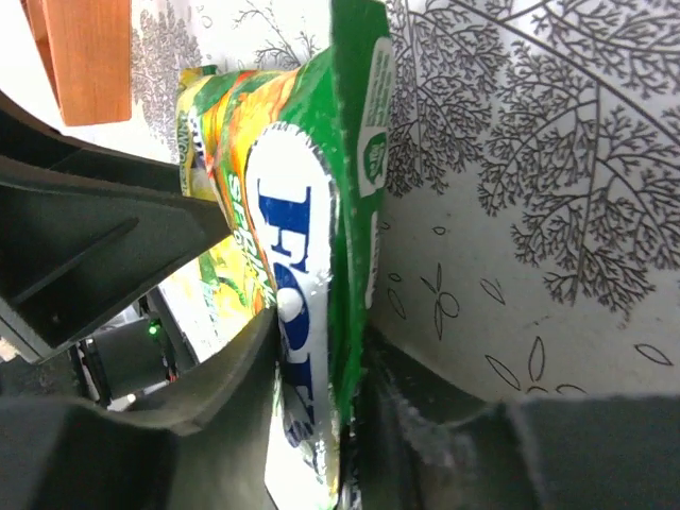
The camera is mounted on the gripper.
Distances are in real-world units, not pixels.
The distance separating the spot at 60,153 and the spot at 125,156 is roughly 2.7 cm.
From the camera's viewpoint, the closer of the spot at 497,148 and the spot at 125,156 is the spot at 497,148.
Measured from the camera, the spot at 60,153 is 19.2 cm away.
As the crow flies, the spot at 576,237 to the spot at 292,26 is 10.6 cm.
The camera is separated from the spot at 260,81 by 12.6 cm.
